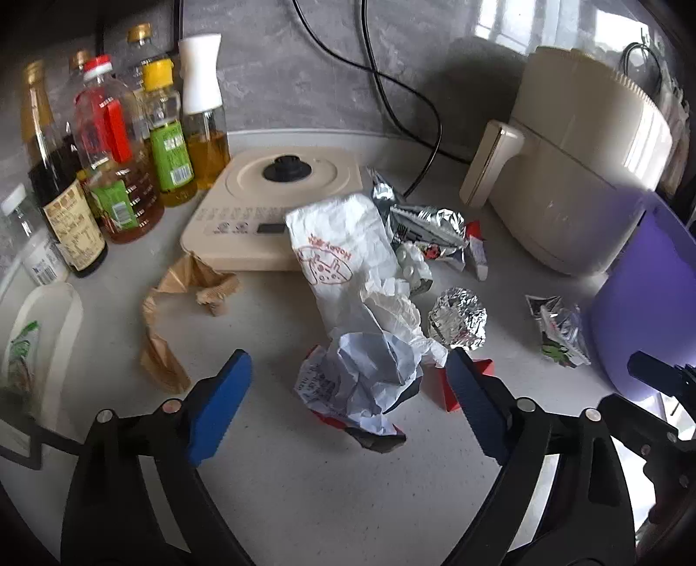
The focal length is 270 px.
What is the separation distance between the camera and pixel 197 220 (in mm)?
217

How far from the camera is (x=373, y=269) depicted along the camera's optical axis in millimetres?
204

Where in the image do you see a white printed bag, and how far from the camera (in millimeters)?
[344, 257], 195 millimeters

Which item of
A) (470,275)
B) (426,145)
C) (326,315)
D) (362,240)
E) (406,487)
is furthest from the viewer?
(426,145)

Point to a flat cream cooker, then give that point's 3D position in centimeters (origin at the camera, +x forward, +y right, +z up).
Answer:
(279,205), at (24.1, -6.5, 7.0)

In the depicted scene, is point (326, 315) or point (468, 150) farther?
point (468, 150)

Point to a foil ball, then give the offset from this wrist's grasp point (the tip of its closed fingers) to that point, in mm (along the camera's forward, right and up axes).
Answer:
(457,318), offset (36, 74, 9)

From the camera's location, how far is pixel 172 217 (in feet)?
0.867

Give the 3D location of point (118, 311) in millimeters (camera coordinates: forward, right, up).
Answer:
(173, -206, -29)

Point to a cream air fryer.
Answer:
[579,166]

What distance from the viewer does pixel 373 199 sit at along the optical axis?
20.6 centimetres

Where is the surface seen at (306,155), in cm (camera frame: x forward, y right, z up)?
(32.2, -5.3, 16.3)

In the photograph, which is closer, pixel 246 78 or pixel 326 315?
pixel 326 315

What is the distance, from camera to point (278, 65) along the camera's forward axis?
0.853 ft

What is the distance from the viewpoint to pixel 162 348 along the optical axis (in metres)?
0.143

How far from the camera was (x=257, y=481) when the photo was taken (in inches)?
4.51

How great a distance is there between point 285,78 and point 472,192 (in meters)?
0.281

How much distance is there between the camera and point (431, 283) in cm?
20.7

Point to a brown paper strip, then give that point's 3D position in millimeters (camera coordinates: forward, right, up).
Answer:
(163, 363), at (143, -124, -56)

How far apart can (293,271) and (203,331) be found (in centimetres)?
8.9

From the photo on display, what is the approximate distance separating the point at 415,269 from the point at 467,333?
0.067 m

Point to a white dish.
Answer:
(48, 331)

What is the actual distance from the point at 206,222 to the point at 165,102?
6.30 inches
